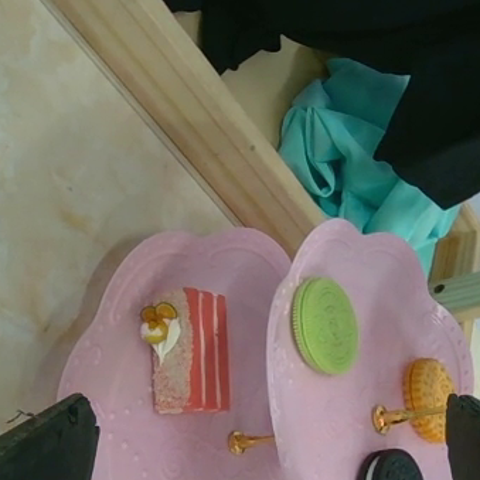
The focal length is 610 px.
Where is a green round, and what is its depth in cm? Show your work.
Location: (323, 313)
Endpoints: (324, 278), (324, 373)
Size in the image = 373 - 278 = 95 px
Physical size: about 4.4 cm
Distance from the camera = focal length * physical size / size in the image = 610 * 4.4 / 95 = 28.3 cm
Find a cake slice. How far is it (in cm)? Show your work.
Location: (186, 336)
Endpoints: (182, 289), (189, 411)
Size in the image = sqrt((189 - 182)^2 + (411 - 289)^2) = 122 px
Physical size: about 6.4 cm
Distance from the camera = focal length * physical size / size in the image = 610 * 6.4 / 122 = 32.0 cm
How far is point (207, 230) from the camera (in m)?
0.391
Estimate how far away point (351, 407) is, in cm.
29.1
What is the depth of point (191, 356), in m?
0.317
